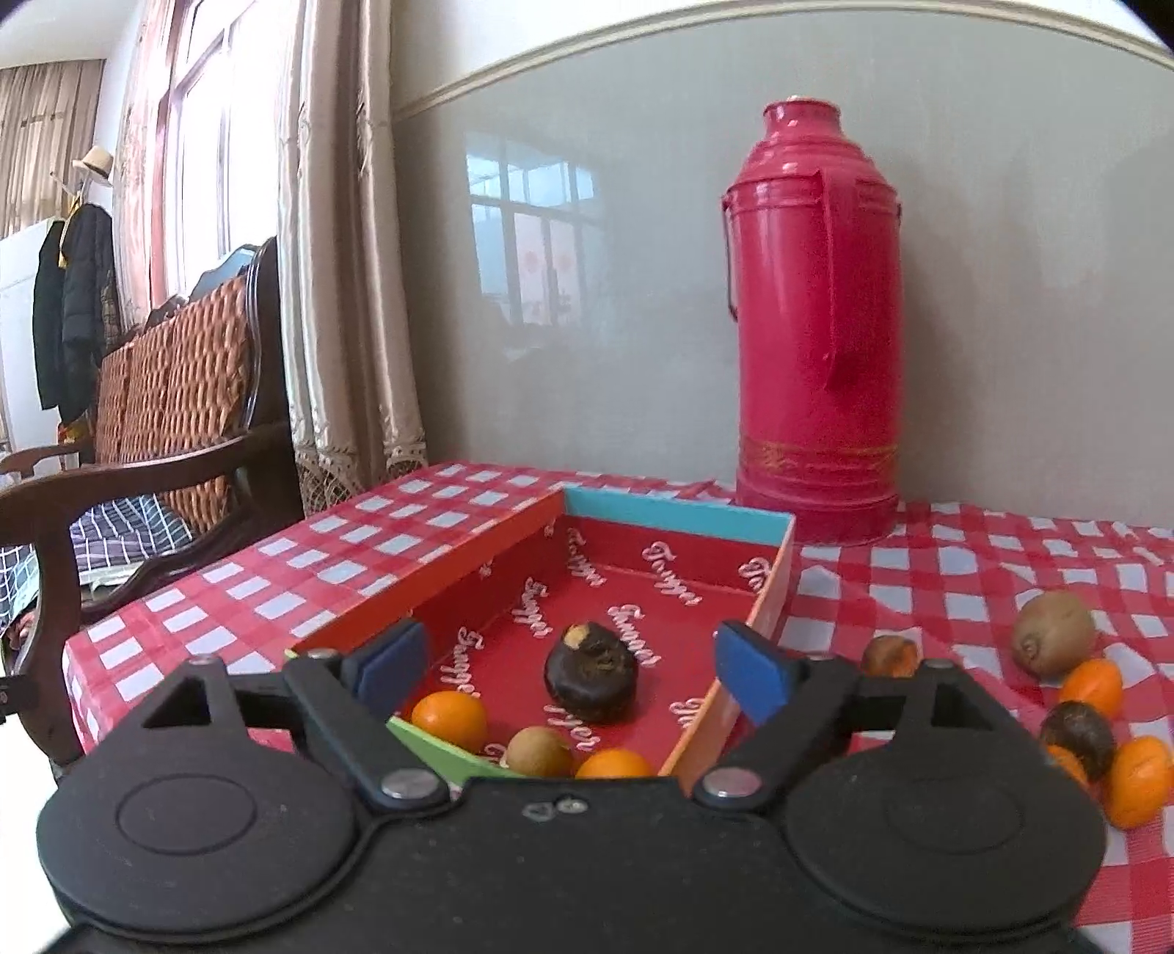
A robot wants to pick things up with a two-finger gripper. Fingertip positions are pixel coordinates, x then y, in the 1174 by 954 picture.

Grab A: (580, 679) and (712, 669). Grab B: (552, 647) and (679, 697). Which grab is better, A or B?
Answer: B

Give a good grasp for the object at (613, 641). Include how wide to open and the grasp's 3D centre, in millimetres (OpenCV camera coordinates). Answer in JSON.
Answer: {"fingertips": [[525, 693], [661, 683]], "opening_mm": 66, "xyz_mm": [10, 92, 251]}

